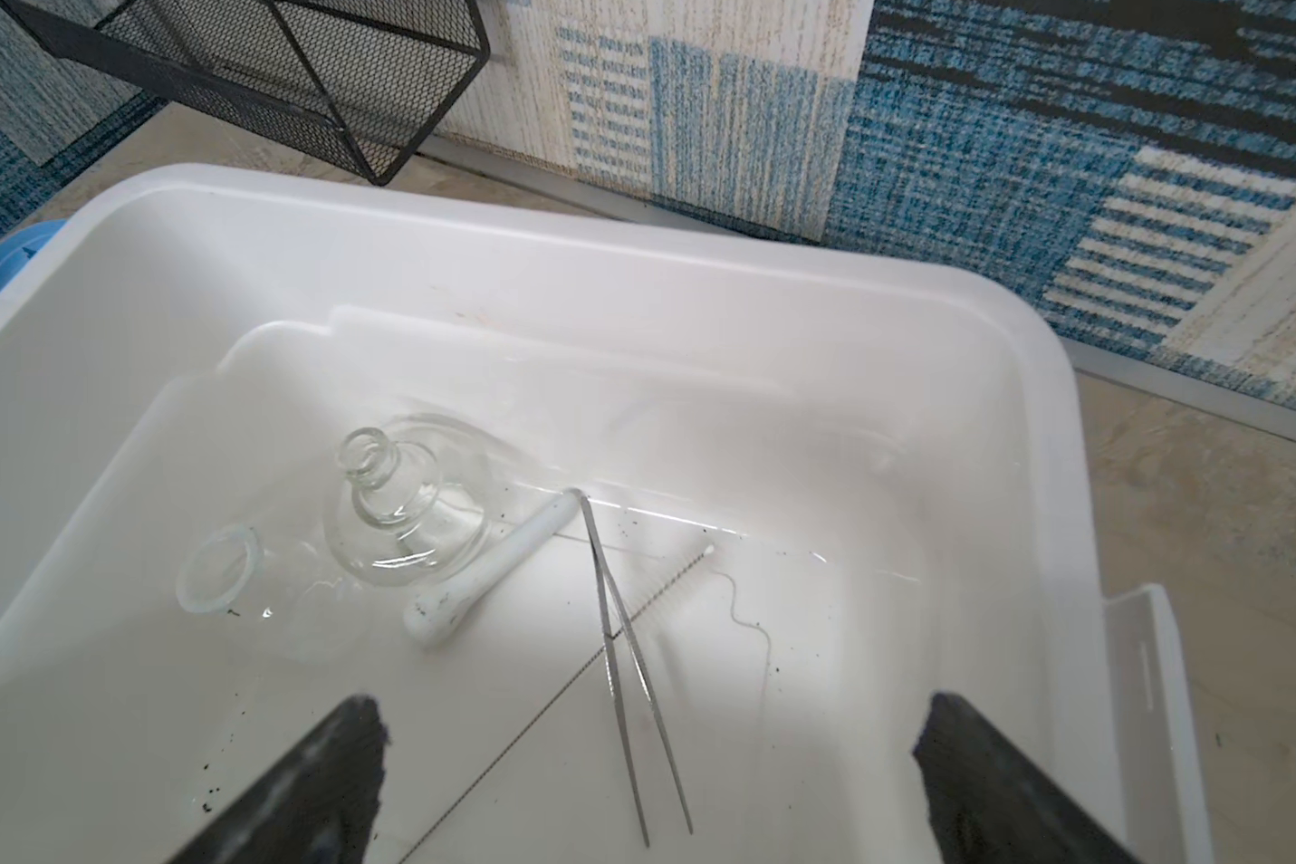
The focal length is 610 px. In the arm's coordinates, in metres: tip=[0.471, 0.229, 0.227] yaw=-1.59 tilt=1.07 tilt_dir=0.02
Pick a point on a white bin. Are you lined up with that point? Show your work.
White bin: at (547, 250)
Where the gripper would land, going straight down: (682, 800)
Gap right in the image ~ -0.035 m
Gap up in the image ~ 0.134 m
Image right, in the arm's axes = (cos(yaw), sin(yaw)) = (cos(-1.59), sin(-1.59)) = (-0.019, -1.000)
Image up, in the arm's axes = (-sin(yaw), cos(yaw)) = (1.000, -0.019)
Move = gap right * image right + gap up * image up = -0.035 * (-0.019, -1.000) + 0.134 * (1.000, -0.019) = (0.135, 0.032) m
Target = tip + move = (0.471, 0.229) + (0.135, 0.032) = (0.606, 0.261) m
Length of the move = sqrt(0.135**2 + 0.032**2) = 0.139 m
Lined up (within 0.02 m)? 0.139 >= 0.02, so no
